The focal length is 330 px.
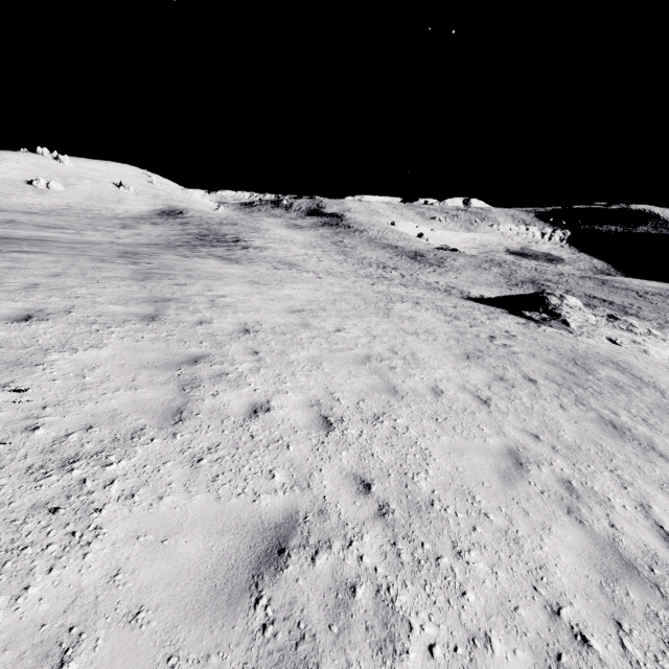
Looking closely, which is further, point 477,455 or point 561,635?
point 477,455

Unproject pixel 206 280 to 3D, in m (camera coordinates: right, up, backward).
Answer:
(-5.11, 2.15, -13.34)

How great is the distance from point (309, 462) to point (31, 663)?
2780 mm

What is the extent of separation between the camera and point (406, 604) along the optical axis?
9.42ft

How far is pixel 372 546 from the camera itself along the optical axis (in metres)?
3.34

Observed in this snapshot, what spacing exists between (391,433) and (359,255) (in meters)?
59.6

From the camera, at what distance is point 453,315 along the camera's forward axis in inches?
753

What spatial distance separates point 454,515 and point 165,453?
3489 millimetres

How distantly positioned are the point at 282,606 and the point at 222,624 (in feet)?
1.51

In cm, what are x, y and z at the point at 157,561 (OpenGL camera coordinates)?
(-146, -187, -275)

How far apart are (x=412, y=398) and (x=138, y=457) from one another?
4.93 metres

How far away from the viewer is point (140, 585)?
2561 mm

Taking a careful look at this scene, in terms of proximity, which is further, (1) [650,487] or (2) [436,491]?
(1) [650,487]

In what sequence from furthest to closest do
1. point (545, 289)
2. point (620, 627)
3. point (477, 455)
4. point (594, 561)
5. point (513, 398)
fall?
point (545, 289) → point (513, 398) → point (477, 455) → point (594, 561) → point (620, 627)

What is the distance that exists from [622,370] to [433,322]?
782 cm

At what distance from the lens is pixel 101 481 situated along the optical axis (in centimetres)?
336

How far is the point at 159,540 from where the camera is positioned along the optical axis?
9.59 ft

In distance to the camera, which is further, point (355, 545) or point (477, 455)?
point (477, 455)

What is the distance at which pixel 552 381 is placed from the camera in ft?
33.7

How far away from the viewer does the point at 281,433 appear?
479cm

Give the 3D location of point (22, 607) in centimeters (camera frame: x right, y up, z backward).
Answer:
(-212, -186, -228)

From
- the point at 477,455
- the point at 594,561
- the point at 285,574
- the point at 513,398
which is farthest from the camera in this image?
the point at 513,398

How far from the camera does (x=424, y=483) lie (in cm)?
443
